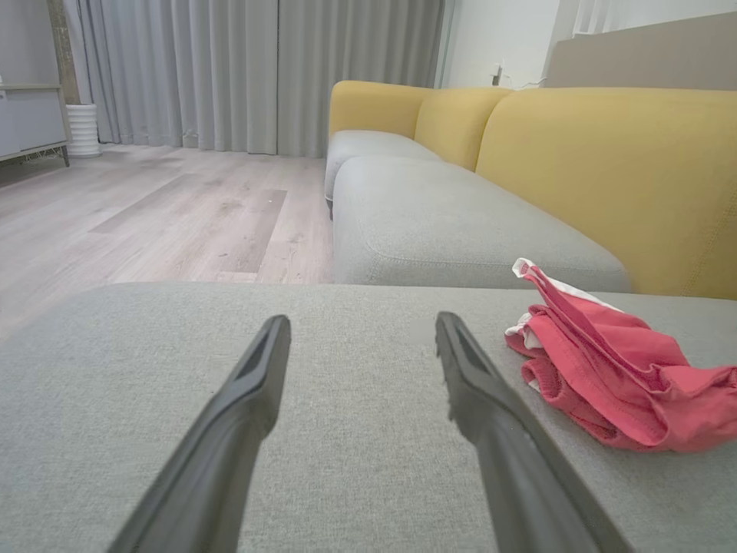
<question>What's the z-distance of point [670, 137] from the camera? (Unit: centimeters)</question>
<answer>Estimated at 75.0 cm.</answer>
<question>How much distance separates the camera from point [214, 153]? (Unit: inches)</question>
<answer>It's 136.6 in away.</answer>
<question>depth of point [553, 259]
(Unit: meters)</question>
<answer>That's 0.724 m.</answer>
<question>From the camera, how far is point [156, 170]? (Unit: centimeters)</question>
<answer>It's roughly 259.9 cm from the lens.</answer>
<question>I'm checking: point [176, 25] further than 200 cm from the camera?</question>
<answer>yes</answer>
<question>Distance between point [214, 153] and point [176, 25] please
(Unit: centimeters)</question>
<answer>~106.5 cm</answer>
